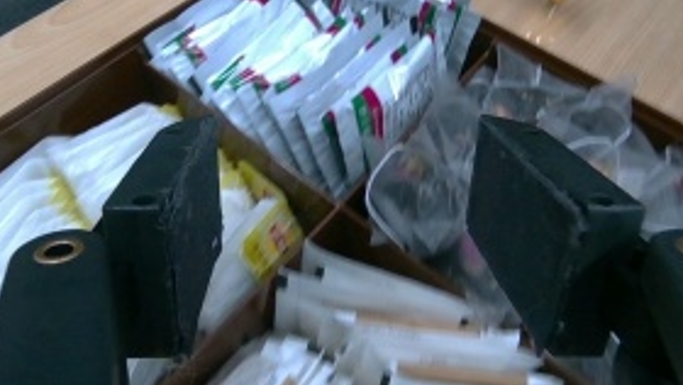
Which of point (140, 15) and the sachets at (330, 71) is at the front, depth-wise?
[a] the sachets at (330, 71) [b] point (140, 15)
[a]
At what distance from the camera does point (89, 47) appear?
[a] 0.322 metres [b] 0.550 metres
[a]
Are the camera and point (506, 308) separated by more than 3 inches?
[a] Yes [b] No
[a]
